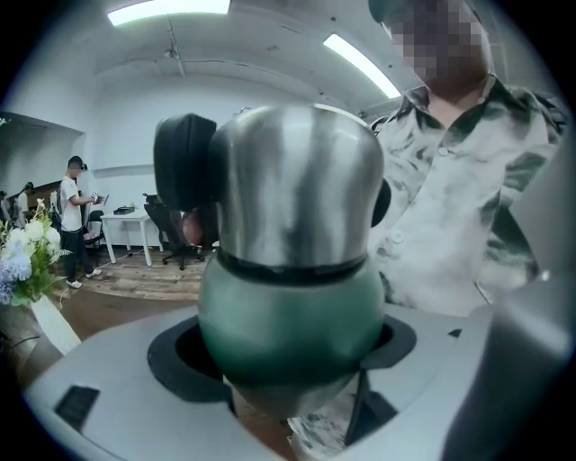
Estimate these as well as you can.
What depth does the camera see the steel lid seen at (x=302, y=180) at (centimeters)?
7.3 centimeters
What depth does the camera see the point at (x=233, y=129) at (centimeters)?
7.4 centimeters
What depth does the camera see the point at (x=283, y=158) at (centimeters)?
7.1 centimeters
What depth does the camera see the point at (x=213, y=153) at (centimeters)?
7.9 centimeters
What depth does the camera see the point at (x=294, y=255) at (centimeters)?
7.9 centimeters
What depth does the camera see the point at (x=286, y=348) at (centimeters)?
7.0 centimeters
